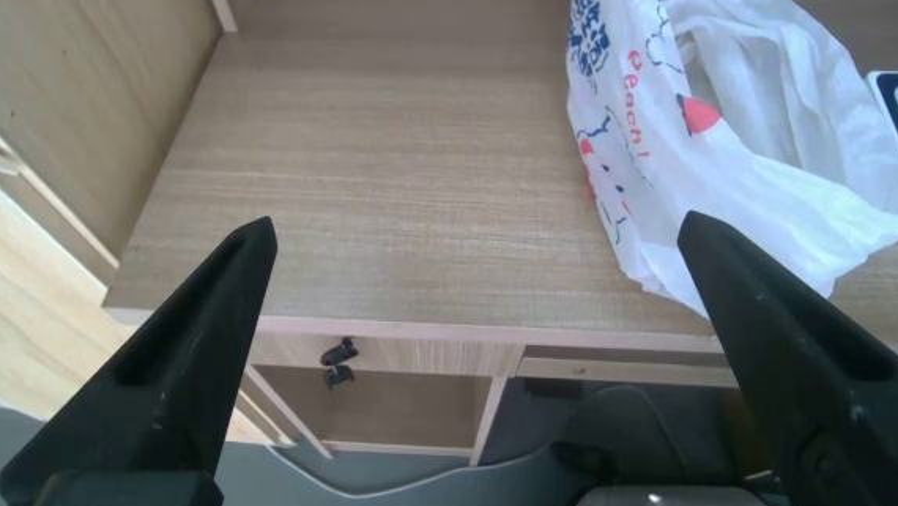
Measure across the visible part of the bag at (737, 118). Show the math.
Real span ≈ 20.9 cm
Edge pixels: (586, 168), (860, 78)
Span in pixels = √((860 − 586)² + (168 − 78)²) = 288 px
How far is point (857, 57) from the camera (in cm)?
50.7
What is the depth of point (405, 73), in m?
0.505
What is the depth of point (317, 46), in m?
0.527
